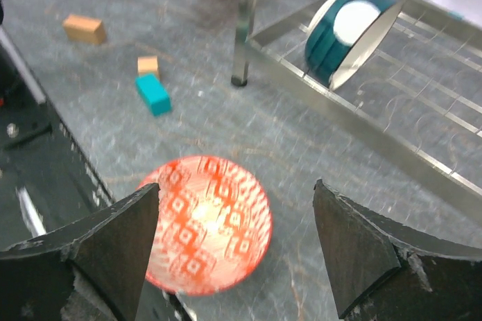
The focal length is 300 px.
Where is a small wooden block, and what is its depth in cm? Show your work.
Location: (84, 28)
Opposite edges: (82, 42), (86, 17)
Apparent size = sqrt((86 - 82)**2 + (42 - 17)**2) = 25 px
Actual size ~ 3.5 cm
Distance = focal length * actual size / apparent size = 300 * 3.5 / 25 = 42.0 cm
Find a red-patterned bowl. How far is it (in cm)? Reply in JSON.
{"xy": [215, 227], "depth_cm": 28.5}
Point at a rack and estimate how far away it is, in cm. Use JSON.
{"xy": [433, 102], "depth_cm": 42.8}
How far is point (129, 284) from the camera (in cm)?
10.7
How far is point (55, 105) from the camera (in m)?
0.369
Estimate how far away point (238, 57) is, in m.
0.383
